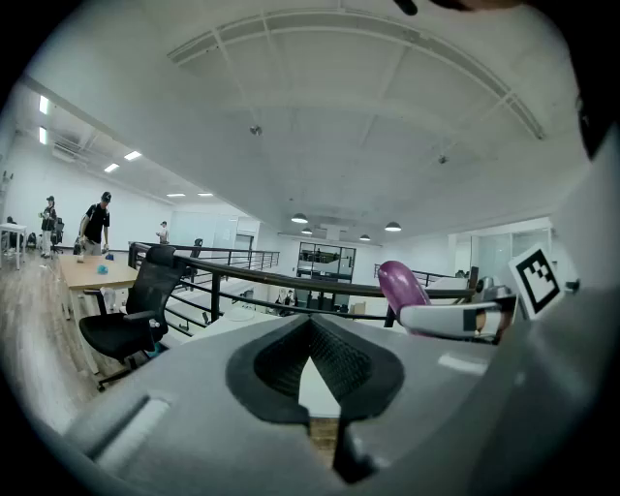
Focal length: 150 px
The estimated depth of the eggplant @ 402,287 from the camera is 0.16 m.
The Euclidean distance from the eggplant @ 402,287 to point 254,212 measures 5.07 m.
From the camera's viewpoint, the farther of point 227,125 and point 245,194 is point 245,194.
As for point 294,188 and point 220,205, the farther away is point 220,205.
